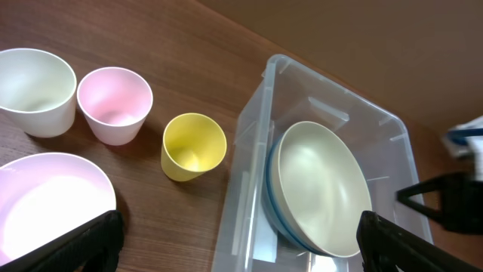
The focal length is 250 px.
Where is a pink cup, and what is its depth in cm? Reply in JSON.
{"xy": [115, 94], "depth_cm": 31.5}
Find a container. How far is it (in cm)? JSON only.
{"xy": [297, 97], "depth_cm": 38.8}
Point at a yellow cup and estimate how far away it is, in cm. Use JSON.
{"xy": [193, 151], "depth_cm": 36.5}
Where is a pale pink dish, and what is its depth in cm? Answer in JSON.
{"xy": [56, 187], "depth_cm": 27.5}
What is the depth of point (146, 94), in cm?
29.3
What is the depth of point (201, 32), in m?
0.488
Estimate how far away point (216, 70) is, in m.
0.464
